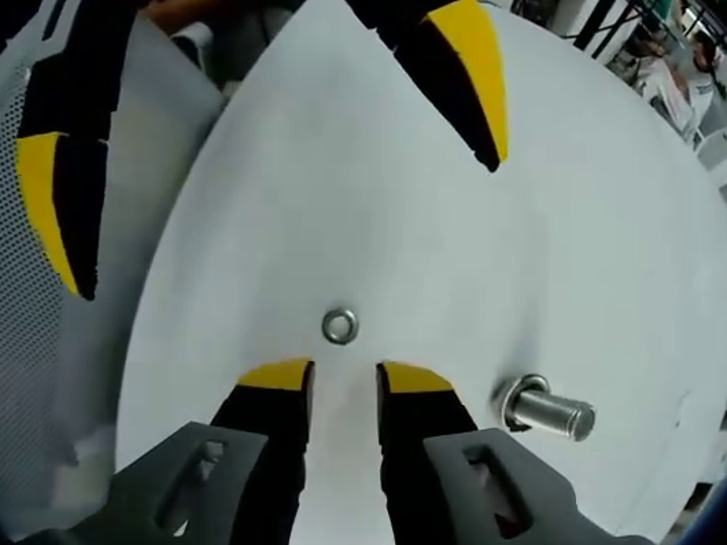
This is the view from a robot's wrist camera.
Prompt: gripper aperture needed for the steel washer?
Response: 0.8 inches

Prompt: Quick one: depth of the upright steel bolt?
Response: 3.5 inches

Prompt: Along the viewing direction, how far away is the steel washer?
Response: 5.9 inches

